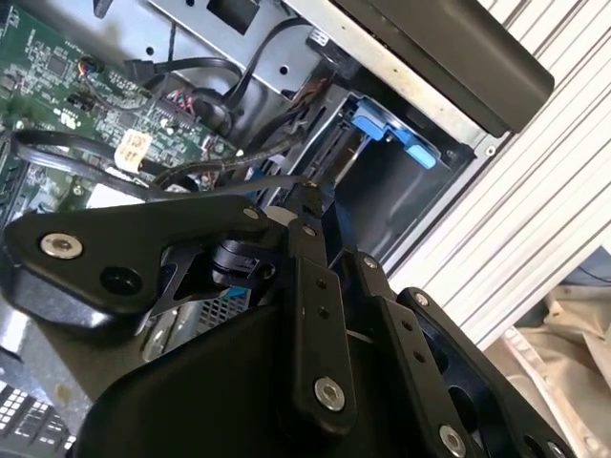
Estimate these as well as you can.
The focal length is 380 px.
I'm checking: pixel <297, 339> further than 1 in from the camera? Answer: yes
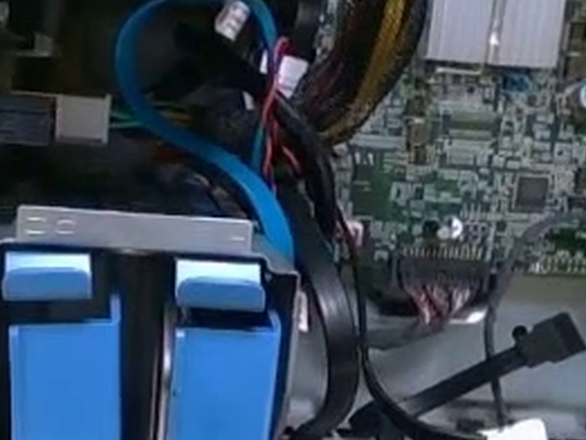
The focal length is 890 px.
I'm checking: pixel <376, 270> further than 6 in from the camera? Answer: yes
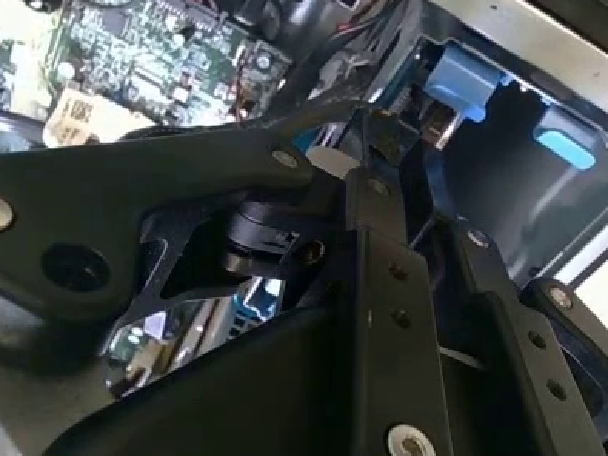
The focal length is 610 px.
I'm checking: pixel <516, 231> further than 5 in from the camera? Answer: yes
